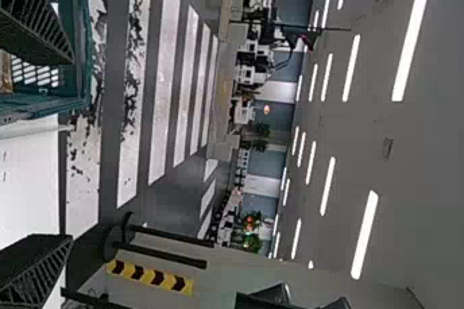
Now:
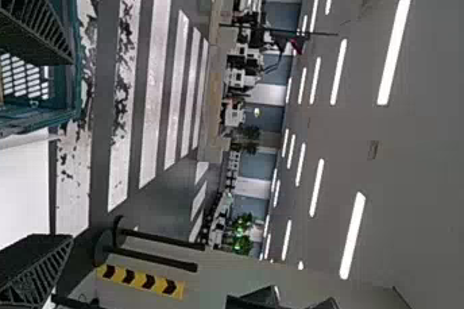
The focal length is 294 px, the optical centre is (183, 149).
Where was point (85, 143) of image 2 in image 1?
[95, 139]
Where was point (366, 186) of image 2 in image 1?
[378, 186]
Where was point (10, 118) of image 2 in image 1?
[18, 104]
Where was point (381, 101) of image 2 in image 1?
[395, 98]
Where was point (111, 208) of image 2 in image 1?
[120, 204]
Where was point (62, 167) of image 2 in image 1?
[72, 163]
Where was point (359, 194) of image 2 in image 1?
[372, 194]
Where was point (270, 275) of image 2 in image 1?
[280, 274]
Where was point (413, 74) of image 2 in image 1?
[430, 69]
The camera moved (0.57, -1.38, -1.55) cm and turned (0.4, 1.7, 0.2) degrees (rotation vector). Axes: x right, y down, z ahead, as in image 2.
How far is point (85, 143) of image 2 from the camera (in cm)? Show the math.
In image 1: (95, 139)
Lens distortion: small
Corrected for the turn = (95, 139) rotated by (-0.4, -1.7, -0.2) degrees = (85, 141)
Shift in y = 141 − 143 = -2 px, too small to triangulate
Depth by eye ≈ 215.5 cm
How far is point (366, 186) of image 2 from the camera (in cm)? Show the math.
In image 1: (378, 186)
Lens distortion: small
Corrected for the turn = (378, 186) rotated by (-0.4, -1.7, -0.2) degrees = (366, 187)
Shift in y = 187 − 186 = 1 px, too small to triangulate
Depth by eye ≈ 369.3 cm
